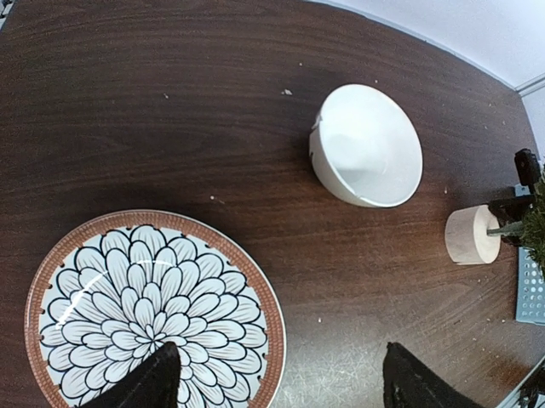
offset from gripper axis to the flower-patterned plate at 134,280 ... Left: 11.7 centimeters; down: 4.6 centimeters.
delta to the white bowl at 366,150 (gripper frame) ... Right: 8.8 centimeters; up: 2.7 centimeters; forward: 22.9 centimeters.
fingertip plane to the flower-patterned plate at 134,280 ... 9.9 centimeters.
